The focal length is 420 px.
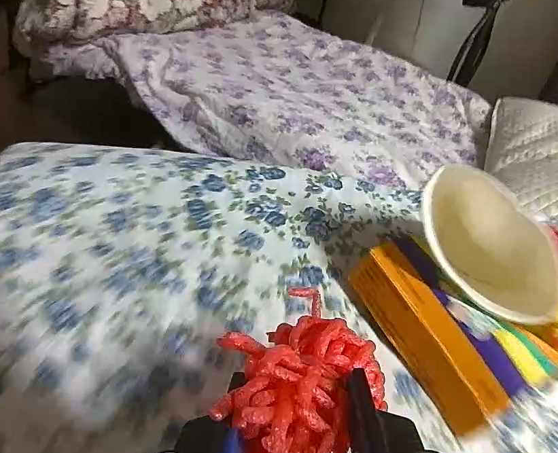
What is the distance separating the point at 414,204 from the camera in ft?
0.969

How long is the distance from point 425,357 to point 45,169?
249mm

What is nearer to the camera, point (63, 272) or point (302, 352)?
point (302, 352)

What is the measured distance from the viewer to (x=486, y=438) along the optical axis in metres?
0.166

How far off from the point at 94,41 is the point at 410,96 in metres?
0.795

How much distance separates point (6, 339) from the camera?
157 millimetres

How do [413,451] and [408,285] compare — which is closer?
[413,451]

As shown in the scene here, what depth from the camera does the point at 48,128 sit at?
3.779 feet

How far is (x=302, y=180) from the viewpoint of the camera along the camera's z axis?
28.0cm

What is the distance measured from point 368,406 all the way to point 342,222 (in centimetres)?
17.3

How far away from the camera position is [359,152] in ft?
2.015

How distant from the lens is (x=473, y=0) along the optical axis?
2.930 ft

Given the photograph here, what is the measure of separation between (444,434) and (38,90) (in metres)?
1.619

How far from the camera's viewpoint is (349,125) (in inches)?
26.97

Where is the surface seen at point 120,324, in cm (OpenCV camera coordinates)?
(-7.3, 4.3, 17.7)

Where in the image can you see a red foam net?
[300, 401]

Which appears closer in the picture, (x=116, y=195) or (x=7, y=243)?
(x=7, y=243)

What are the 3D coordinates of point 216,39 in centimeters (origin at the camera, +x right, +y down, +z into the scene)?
(-17.5, -52.2, 107.1)

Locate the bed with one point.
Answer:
(62, 265)
